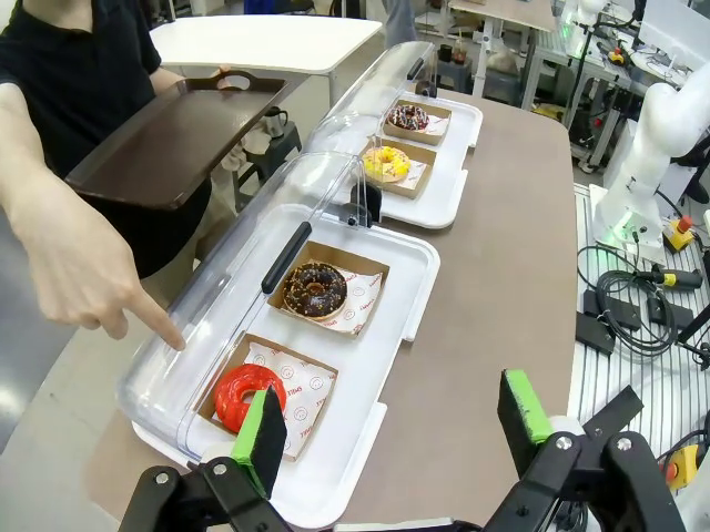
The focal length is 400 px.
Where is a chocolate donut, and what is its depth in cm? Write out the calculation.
Pixel: (314, 288)
Opposite edges: (284, 291), (346, 291)
Span in the image = 346 - 284 = 62 px
True span ~ 8.9 cm
Depth = focal length * true span / span in the image = 400 * 8.9 / 62 = 57.4 cm
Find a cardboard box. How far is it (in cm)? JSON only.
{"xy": [407, 135], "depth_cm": 83.4}
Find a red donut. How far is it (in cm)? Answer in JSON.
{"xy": [250, 377], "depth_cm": 48.7}
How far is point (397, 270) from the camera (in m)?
0.62
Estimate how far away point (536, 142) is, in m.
0.88
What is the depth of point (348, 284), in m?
0.61
